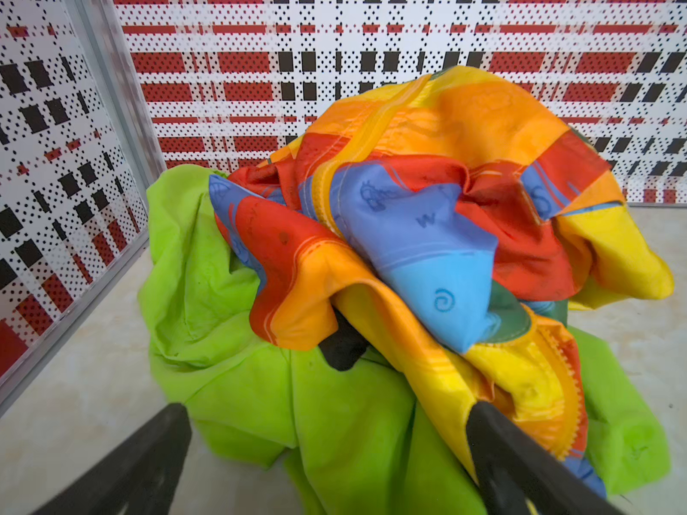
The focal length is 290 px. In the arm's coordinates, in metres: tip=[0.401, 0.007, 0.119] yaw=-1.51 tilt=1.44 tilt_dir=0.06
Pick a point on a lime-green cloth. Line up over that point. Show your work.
Lime-green cloth: pixel (268, 401)
Where the gripper would land: (327, 502)
Gap right in the picture ≈ -0.033 m
Gap up in the picture ≈ 0.044 m
Picture right, in the arm's axes = (cos(yaw), sin(yaw)) = (cos(-1.51), sin(-1.51)) = (0.061, -0.998)
Picture up, in the arm's axes = (-sin(yaw), cos(yaw)) = (0.998, 0.061)
Move = gap right × picture right + gap up × picture up = -0.033 × (0.061, -0.998) + 0.044 × (0.998, 0.061) = (0.042, 0.036) m
Goal = tip + move = (0.401, 0.007) + (0.042, 0.036) = (0.443, 0.043) m
Length of the move = √(0.042² + 0.036²) = 0.055 m
Already lined up (within 0.02 m)? 0.055 ≥ 0.02, so no
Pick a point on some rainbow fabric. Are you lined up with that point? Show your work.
Rainbow fabric: pixel (437, 217)
Where the gripper would land: (327, 502)
Gap right in the picture ≈ 0.045 m
Gap up in the picture ≈ 0.048 m
Picture right, in the arm's axes = (cos(yaw), sin(yaw)) = (cos(-1.51), sin(-1.51)) = (0.061, -0.998)
Picture up, in the arm's axes = (-sin(yaw), cos(yaw)) = (0.998, 0.061)
Move = gap right × picture right + gap up × picture up = 0.045 × (0.061, -0.998) + 0.048 × (0.998, 0.061) = (0.051, -0.042) m
Goal = tip + move = (0.401, 0.007) + (0.051, -0.042) = (0.452, -0.035) m
Length of the move = √(0.051² + (-0.042)²) = 0.066 m
Lined up (within 0.02 m)? 0.066 ≥ 0.02, so no
